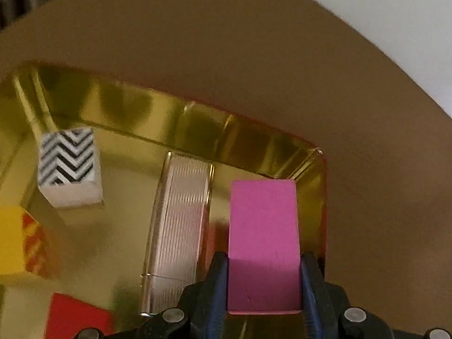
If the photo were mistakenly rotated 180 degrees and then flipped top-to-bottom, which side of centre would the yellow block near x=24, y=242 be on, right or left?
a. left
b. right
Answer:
b
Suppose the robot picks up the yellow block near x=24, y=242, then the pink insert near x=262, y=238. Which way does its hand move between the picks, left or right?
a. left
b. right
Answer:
b
